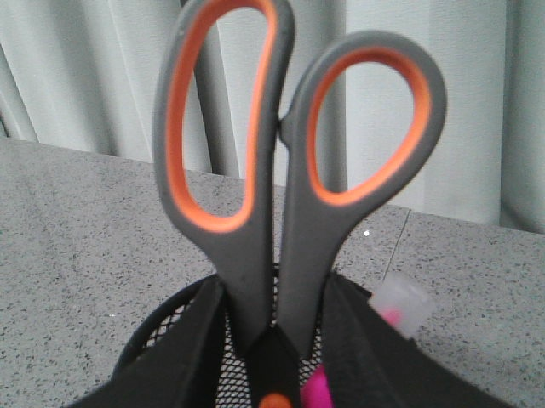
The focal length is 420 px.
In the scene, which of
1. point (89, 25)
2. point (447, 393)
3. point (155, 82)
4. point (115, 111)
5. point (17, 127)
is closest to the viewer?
point (447, 393)

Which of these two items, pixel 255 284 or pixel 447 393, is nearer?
pixel 447 393

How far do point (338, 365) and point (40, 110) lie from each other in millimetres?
563

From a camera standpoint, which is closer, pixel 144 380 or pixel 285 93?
pixel 144 380

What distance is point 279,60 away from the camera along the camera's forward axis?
0.299 feet

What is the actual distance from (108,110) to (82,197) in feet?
0.507

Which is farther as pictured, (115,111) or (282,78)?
(115,111)

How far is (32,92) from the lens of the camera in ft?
1.729

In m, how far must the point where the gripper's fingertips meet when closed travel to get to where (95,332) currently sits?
0.188

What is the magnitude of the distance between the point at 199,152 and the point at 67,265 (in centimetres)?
18.9

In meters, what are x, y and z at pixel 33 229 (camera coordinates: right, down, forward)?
(-0.211, 0.030, 0.368)

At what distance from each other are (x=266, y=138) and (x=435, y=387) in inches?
2.30

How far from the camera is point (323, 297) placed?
10.3 cm

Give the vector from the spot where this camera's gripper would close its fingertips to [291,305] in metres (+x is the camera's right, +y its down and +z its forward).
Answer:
(0.003, -0.004, -0.012)

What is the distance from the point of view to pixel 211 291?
102mm

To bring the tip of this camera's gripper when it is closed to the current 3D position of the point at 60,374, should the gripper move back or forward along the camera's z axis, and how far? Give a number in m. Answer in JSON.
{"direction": "forward", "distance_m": 0.117}

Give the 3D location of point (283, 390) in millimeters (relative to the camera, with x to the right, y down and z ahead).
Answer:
(2, 51, 108)

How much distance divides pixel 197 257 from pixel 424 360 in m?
0.262

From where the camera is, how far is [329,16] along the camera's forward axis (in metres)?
0.360

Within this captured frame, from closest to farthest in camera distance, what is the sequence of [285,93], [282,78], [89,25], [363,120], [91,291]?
[282,78], [91,291], [363,120], [285,93], [89,25]

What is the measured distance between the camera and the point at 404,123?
1.115 ft

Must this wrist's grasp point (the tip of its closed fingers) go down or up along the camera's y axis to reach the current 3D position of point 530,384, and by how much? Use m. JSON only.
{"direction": "down", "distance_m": 0.066}

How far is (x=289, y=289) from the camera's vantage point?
10.4 centimetres

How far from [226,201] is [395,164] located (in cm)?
30.7

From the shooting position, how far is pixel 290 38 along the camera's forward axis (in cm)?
9.1

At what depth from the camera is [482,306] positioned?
264 millimetres

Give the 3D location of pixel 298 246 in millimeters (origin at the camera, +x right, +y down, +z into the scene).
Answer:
(6, 13, 101)
